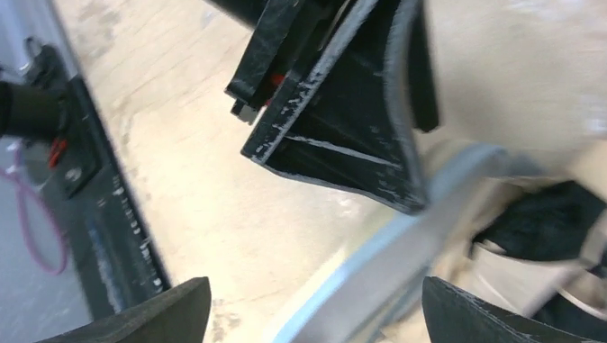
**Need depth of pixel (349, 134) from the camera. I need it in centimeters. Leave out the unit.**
15.0

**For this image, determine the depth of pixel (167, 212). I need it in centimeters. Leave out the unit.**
39.3

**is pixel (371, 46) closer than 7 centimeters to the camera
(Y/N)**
N.

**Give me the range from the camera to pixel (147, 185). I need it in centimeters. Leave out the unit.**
41.1

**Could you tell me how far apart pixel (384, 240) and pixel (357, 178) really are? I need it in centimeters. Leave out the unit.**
3.1

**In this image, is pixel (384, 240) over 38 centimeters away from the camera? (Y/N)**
N.

